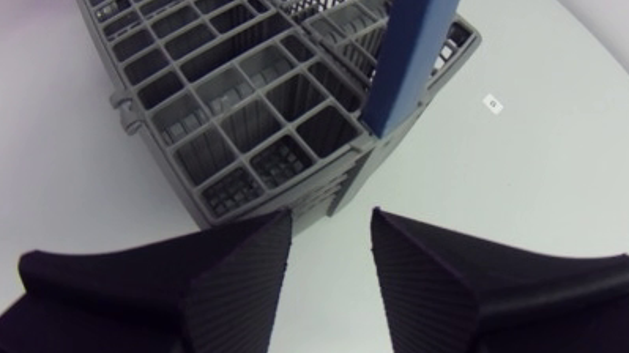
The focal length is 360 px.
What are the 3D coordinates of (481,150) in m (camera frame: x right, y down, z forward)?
(0.134, -0.018, 0.265)

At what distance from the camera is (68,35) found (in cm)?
26.2

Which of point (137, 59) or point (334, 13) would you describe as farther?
point (334, 13)

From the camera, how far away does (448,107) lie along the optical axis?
0.907 ft

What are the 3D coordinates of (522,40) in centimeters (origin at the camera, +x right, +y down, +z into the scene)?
(22.7, -14.3, 32.3)

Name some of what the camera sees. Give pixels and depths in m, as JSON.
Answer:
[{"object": "small sticker", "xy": [492, 103], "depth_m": 0.285}]

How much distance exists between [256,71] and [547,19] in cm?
40.9

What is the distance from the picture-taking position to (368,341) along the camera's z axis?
0.208 metres

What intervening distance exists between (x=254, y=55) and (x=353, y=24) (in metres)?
0.048

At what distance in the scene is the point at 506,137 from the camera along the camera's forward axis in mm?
272

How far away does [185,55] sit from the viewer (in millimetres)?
118

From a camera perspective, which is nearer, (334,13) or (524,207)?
(334,13)

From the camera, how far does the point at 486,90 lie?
11.38 inches

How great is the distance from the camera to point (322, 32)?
0.136 metres

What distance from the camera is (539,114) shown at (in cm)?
28.8

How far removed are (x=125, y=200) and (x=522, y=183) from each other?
11.82 inches

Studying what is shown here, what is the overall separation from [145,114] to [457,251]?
0.103 metres

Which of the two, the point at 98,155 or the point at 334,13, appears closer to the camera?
the point at 334,13
